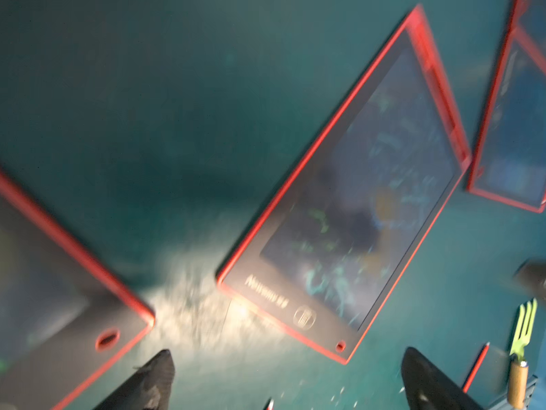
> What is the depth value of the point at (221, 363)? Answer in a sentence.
The image puts the point at (221, 363) at a depth of 144mm.
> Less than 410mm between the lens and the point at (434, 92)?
Yes.
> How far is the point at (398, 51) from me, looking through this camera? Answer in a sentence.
In this image, the depth of the point at (398, 51) is roughly 164mm.
